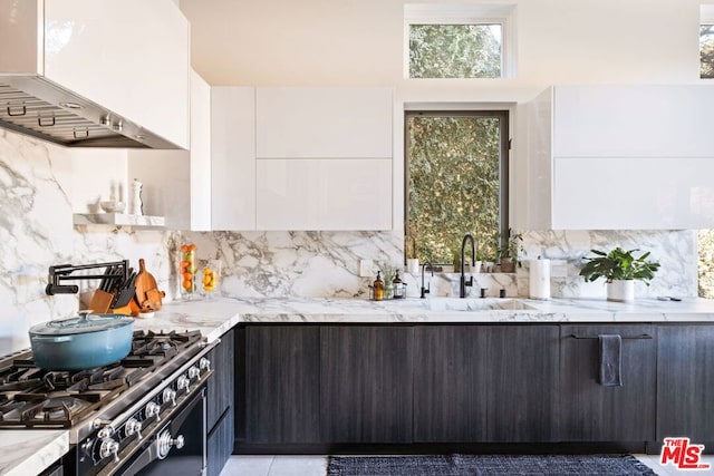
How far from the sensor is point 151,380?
1.51 metres

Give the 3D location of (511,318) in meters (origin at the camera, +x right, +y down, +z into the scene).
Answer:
(0.86, 0.45, 2.61)

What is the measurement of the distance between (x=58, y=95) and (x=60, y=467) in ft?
3.30

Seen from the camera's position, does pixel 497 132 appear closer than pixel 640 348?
No

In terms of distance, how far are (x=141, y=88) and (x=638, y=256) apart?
10.6 ft

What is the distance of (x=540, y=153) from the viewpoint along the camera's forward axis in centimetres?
302

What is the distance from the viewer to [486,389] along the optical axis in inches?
104

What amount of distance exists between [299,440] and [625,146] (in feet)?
8.54

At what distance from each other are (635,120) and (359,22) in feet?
6.21

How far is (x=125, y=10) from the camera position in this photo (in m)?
1.64

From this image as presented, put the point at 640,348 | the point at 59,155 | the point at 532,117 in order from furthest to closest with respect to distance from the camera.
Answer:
the point at 532,117 > the point at 640,348 > the point at 59,155

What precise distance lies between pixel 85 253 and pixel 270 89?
141cm

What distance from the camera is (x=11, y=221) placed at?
177 centimetres

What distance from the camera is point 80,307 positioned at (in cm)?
222

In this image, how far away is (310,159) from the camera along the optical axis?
9.53ft

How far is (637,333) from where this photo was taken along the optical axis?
2615mm

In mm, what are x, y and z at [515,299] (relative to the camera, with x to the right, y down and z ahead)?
(1067, 412, 3154)

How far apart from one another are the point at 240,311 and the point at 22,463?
67.2 inches

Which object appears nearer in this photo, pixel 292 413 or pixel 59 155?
pixel 59 155

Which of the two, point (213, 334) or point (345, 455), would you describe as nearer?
point (213, 334)

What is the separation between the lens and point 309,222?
115 inches

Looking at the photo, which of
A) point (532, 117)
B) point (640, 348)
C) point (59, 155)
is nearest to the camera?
point (59, 155)

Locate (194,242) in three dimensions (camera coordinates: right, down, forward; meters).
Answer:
(-1.13, 0.03, 3.28)
